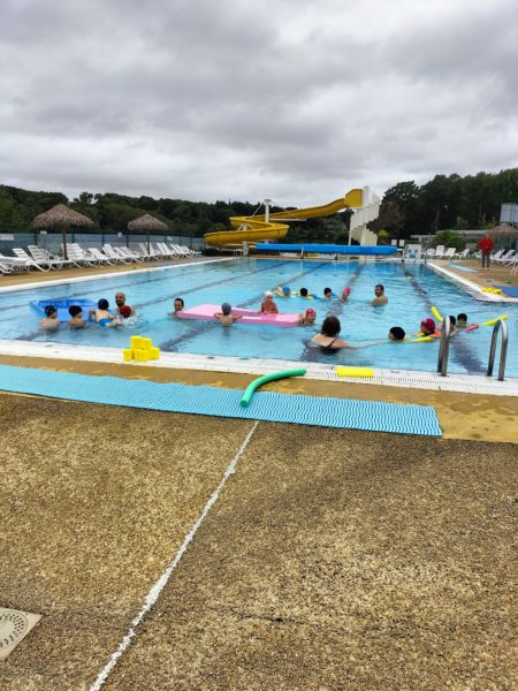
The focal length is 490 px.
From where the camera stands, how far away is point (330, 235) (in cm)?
5062

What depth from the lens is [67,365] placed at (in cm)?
529

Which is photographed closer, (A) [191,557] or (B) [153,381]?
(A) [191,557]

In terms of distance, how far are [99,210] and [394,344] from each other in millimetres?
43301

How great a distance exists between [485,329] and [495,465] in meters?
6.55

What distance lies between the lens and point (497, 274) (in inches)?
755

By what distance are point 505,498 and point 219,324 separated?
22.3 feet

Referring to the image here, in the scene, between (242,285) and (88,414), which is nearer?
(88,414)

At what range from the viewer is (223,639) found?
1.82m

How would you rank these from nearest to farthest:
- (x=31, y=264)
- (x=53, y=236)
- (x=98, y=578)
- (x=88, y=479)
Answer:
(x=98, y=578) < (x=88, y=479) < (x=31, y=264) < (x=53, y=236)

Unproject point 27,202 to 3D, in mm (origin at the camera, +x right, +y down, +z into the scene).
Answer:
(-21581, -13334, 45469)

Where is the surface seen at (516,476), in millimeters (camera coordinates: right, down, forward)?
(1578, 802, 2998)

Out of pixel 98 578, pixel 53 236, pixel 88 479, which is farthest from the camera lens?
pixel 53 236

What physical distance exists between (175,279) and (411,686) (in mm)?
16195

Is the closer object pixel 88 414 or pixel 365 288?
pixel 88 414

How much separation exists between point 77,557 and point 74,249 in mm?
18596

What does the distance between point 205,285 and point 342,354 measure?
9.27 meters

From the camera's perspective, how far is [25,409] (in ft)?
13.2

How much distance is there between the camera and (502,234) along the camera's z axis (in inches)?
1057

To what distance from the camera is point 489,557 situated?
2.27m

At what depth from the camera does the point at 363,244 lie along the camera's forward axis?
1139 inches

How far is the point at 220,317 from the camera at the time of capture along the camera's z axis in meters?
9.09

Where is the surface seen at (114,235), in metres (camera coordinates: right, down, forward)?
(-7.39, -5.62, 25.00)
